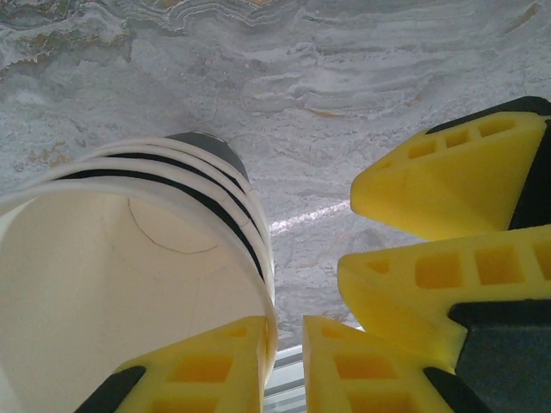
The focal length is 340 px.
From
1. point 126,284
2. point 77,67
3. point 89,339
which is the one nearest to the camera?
point 89,339

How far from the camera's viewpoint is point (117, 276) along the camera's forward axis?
16.0 cm

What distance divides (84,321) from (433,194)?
146mm

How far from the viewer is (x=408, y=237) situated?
0.264 metres

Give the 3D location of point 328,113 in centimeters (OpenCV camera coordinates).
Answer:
(3.3, -6.3, 22.7)

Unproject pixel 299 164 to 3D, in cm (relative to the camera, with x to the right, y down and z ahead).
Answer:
(1.4, -3.0, 23.8)

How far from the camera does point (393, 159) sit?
0.125 metres

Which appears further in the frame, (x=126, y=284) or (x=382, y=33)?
(x=382, y=33)

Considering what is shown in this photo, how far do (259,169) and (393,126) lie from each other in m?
0.098

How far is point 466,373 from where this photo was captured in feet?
0.225

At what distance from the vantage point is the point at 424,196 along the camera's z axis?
0.397ft

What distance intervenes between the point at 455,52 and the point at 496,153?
0.481 feet

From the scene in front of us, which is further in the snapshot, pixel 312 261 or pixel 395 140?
pixel 312 261

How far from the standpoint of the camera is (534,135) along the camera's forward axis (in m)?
0.100

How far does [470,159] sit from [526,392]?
69mm

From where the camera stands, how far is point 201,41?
0.679 ft

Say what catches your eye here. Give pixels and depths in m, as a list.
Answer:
- top cup (113, 275): 0.159 m

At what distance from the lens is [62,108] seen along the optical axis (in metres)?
0.215
